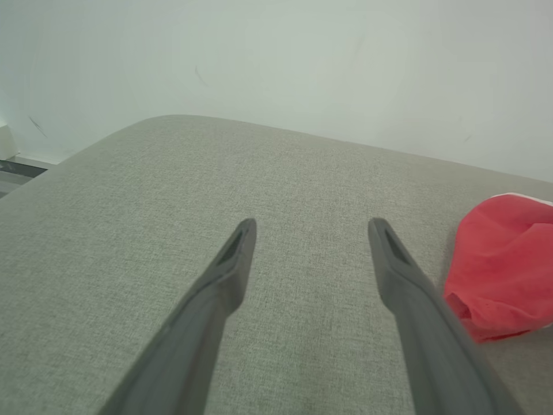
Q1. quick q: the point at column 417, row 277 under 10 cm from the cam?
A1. yep

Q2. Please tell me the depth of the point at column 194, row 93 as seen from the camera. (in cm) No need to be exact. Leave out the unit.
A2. 63

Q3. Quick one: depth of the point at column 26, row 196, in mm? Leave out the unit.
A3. 283

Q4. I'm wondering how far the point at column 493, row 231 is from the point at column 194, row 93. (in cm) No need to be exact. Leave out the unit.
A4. 61

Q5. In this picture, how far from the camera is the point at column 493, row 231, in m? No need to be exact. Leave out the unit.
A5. 0.22

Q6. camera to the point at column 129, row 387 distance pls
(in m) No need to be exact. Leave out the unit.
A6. 0.05

